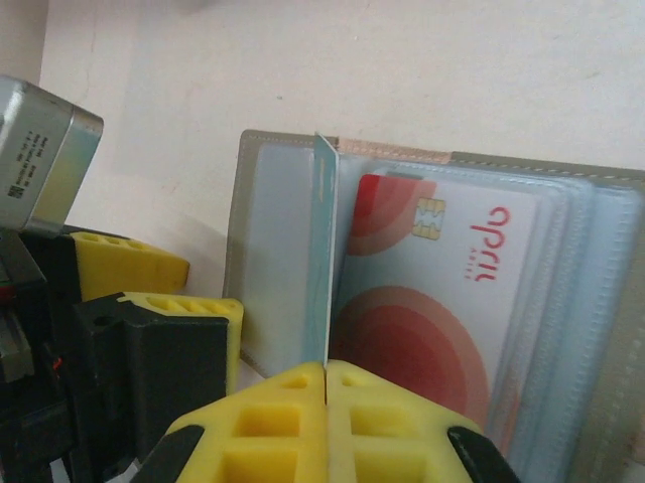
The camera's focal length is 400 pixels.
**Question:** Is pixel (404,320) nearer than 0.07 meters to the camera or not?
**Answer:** Nope

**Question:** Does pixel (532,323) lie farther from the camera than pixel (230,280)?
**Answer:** Nope

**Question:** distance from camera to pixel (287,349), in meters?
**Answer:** 0.16 meters

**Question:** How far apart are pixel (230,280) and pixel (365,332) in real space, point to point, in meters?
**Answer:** 0.09 meters

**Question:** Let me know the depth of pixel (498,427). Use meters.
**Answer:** 0.10 meters

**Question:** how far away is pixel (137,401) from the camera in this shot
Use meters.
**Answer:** 0.14 meters

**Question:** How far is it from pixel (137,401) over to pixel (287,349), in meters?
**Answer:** 0.06 meters

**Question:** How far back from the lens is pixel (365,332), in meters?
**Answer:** 0.13 meters

